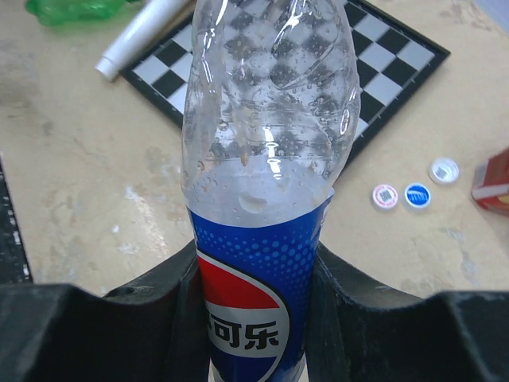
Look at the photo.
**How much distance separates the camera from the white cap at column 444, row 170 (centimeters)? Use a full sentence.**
The estimated depth of the white cap at column 444, row 170 from the camera is 37 centimeters.

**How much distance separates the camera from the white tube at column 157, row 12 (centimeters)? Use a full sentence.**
The estimated depth of the white tube at column 157, row 12 from the camera is 44 centimeters.

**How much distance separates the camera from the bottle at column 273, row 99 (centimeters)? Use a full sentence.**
The estimated depth of the bottle at column 273, row 99 from the camera is 8 centimeters.

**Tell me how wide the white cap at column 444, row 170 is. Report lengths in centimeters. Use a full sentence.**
Side to side, the width of the white cap at column 444, row 170 is about 3 centimeters.

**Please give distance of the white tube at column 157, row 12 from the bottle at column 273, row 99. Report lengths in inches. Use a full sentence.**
The straight-line distance between the white tube at column 157, row 12 and the bottle at column 273, row 99 is 18 inches.

